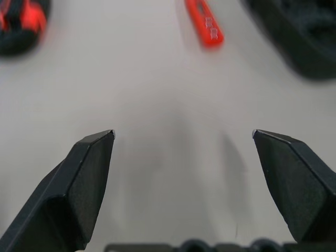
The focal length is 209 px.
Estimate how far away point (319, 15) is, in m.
0.183
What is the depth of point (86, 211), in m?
0.068
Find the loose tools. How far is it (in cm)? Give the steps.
Pixel: (205, 26)
Endpoints: (194, 27), (213, 17)
Size in pixels = sqrt((213 - 194)^2 + (27 - 17)^2) = 21 px
Real size: about 1.8 cm
Depth = focal length * real size / size in pixels = 209 * 1.8 / 21 = 17.9 cm
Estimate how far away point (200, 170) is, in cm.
13.7
